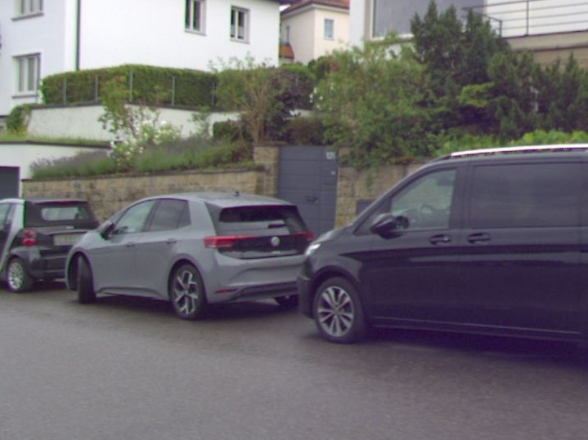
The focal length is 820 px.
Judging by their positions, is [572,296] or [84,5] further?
[84,5]

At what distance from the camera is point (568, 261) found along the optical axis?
21.2ft

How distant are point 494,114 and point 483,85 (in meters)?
0.52

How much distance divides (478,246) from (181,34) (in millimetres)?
32192

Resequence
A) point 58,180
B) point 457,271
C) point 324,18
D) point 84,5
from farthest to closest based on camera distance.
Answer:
1. point 324,18
2. point 84,5
3. point 58,180
4. point 457,271

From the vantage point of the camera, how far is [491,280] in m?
6.99

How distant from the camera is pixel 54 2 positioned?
113ft

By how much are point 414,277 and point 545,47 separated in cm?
932

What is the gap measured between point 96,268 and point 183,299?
200 centimetres

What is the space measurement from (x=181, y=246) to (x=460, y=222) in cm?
419

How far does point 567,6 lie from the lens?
1760 centimetres

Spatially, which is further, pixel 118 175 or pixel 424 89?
pixel 118 175

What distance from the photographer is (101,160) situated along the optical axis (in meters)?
21.0

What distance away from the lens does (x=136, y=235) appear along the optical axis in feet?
37.4

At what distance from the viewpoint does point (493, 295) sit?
6.73m

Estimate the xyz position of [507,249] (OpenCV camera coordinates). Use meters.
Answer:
(1.85, 0.26, 6.91)

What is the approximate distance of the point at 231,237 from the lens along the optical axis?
33.5 ft

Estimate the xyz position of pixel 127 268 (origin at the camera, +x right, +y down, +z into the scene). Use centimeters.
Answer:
(-214, 63, 1149)

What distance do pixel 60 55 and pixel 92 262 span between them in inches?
940

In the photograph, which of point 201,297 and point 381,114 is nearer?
point 201,297

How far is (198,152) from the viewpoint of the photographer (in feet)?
65.7

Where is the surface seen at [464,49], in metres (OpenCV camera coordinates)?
(3.11, -3.05, 14.60)

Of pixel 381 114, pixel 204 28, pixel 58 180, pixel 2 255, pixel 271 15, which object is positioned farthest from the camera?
pixel 271 15
